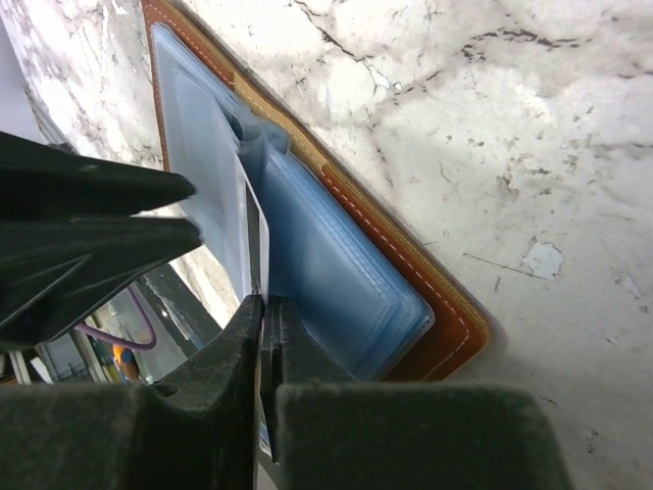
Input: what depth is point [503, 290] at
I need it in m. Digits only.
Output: 0.093
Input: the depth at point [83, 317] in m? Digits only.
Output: 0.165
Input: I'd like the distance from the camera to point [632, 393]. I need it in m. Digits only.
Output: 0.081
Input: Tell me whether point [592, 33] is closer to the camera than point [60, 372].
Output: yes
